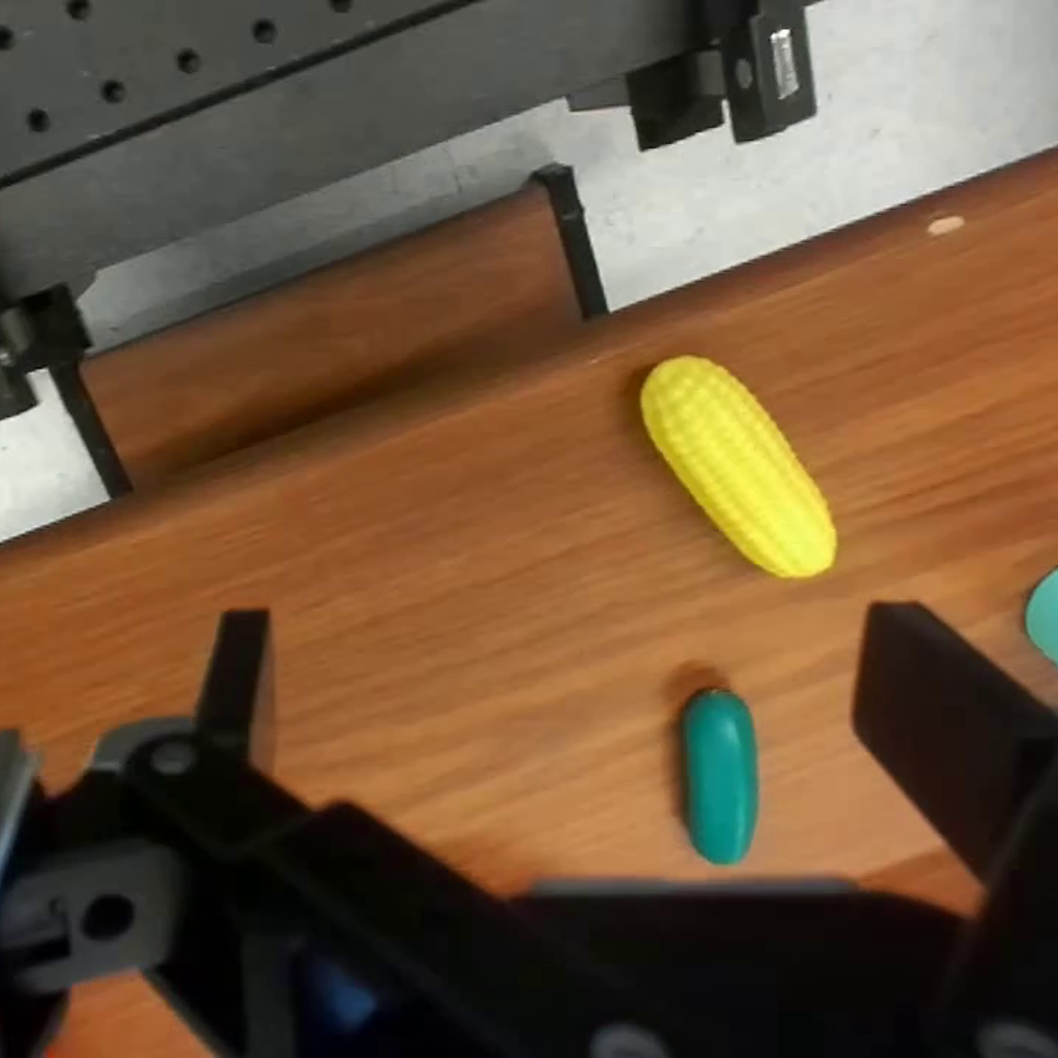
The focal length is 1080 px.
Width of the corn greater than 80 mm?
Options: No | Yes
No
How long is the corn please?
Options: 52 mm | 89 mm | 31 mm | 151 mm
89 mm
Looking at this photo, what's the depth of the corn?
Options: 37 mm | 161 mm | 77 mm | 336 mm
336 mm
